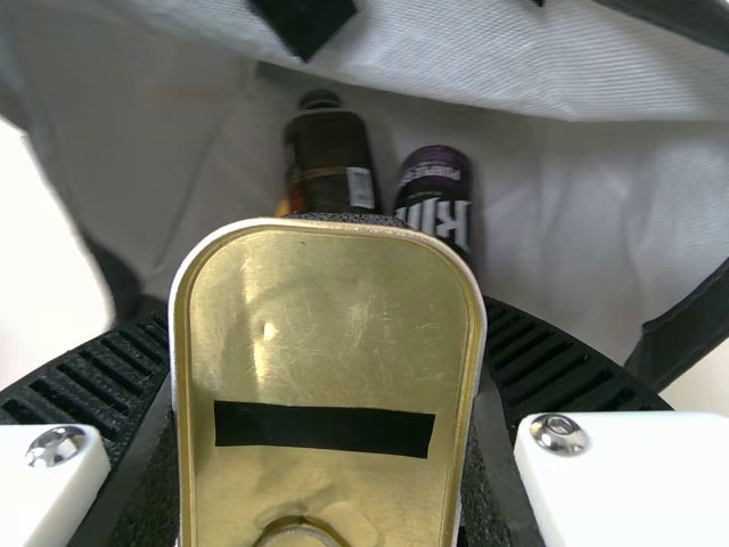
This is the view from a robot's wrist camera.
**Question:** If I'm looking through this camera, how far away is the spot at 292,393 (cm)? Format: JSON
**Answer:** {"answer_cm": 8.2}

**Question:** Which is the far one, the spot at 570,117 or the spot at 246,359? Format: JSON
**Answer:** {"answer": "spot at 570,117"}

**Question:** How much distance separates the camera from the spot at 368,419 (cm)? Format: JSON
**Answer:** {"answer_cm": 8.3}

**Question:** closer one? the spot at 451,328 / the spot at 9,376
Format: JSON
**Answer:** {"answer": "spot at 451,328"}

**Question:** depth of the spot at 465,256
Answer in cm. Format: JSON
**Answer:** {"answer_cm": 25.6}

